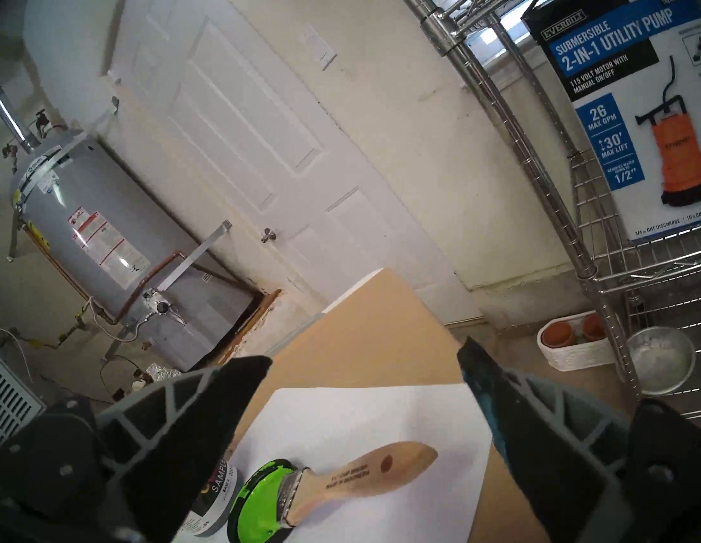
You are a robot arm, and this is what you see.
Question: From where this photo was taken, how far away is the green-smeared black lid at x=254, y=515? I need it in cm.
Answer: Its depth is about 20.8 centimetres.

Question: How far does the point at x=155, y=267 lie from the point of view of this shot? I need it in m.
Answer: Estimated at 1.534 metres.

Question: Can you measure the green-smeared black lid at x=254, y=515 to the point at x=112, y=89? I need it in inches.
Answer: Estimated: 77.4 inches.

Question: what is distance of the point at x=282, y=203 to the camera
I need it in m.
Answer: It's about 1.418 metres away.

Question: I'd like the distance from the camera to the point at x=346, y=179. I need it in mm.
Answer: 1162 millimetres, roughly.

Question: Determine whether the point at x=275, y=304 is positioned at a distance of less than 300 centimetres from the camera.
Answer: Yes.

